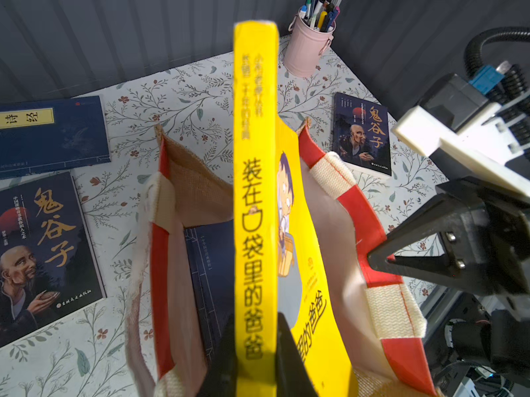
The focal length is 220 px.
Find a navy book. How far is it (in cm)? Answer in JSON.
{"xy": [45, 135], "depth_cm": 39.3}
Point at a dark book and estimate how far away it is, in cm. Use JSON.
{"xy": [32, 279], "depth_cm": 31.4}
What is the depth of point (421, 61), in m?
0.54
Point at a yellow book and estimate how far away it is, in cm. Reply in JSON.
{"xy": [262, 135], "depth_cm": 6.1}
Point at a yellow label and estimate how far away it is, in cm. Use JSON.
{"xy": [1, 120], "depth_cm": 38.4}
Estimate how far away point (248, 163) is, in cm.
6.1
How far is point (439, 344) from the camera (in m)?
0.41
